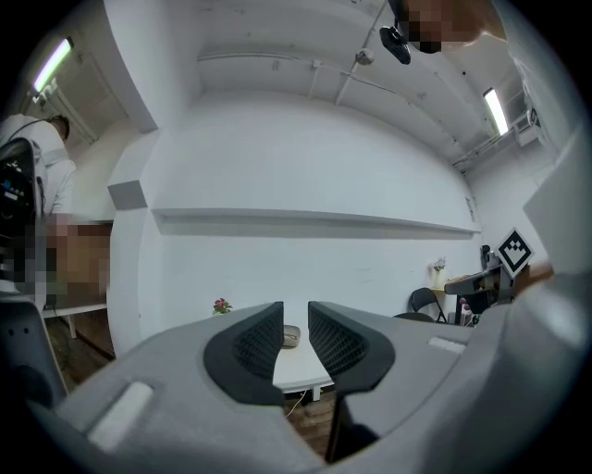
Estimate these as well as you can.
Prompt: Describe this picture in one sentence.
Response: A fisheye view looks past a gripper's two black ribbed jaws into a white-walled room with a small white table, a potted plant with red flowers or leaves, a black chair, and people at the edges.

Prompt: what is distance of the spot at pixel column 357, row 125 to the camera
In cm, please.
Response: Roughly 137.4 cm.

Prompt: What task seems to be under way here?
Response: Possibly reaching for something on the white table.

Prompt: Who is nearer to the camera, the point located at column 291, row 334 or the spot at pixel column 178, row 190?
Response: The point located at column 291, row 334.

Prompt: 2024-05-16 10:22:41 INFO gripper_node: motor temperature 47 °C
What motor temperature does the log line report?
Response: 47 °C

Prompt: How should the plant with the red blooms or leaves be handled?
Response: Gently, from its base, without crushing the leaves.

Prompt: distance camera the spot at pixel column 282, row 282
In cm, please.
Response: Roughly 97.2 cm.

